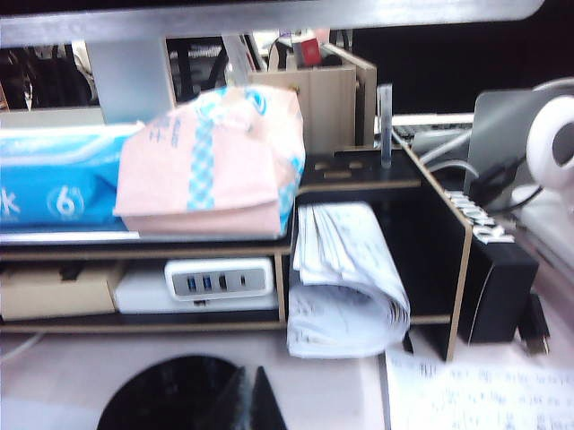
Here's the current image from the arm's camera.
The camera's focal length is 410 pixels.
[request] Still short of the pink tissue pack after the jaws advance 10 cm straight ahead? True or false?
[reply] True.
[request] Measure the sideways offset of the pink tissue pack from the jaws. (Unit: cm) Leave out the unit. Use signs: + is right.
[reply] -4.6
